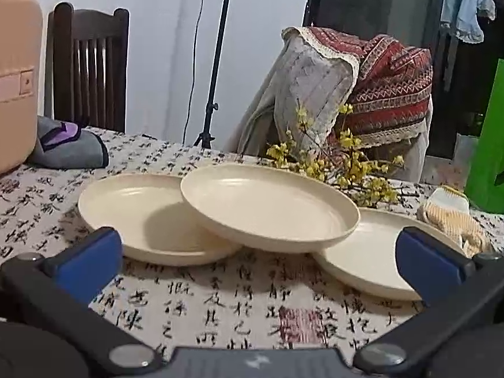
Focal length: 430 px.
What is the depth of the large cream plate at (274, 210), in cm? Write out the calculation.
Physical span ≈ 19.2 cm
Edges: (181, 191), (354, 227)
Span in pixels = √((354 − 181)² + (227 − 191)²) = 177 px
Depth = focal length × physical span ÷ span in pixels = 430 × 19.2 ÷ 177 = 46.6 cm
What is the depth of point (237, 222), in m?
0.457
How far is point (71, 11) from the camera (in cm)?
84.7
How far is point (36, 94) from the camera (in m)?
0.532
